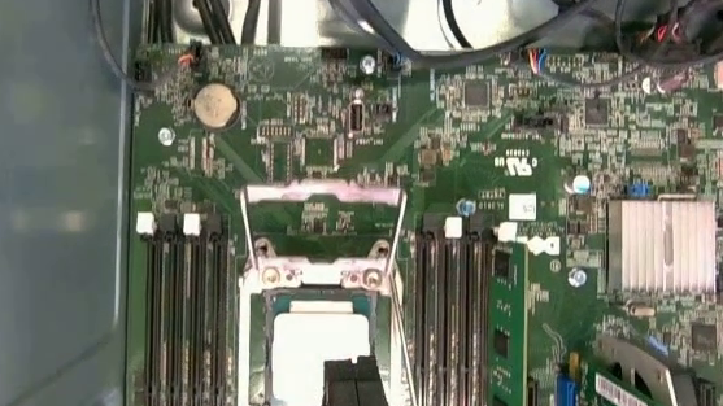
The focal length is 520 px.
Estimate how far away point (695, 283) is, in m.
0.234
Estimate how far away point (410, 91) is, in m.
0.244
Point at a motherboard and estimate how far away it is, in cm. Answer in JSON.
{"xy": [505, 234], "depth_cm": 22.2}
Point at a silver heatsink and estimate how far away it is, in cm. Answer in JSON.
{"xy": [661, 240], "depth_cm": 23.1}
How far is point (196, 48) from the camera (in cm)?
22.8
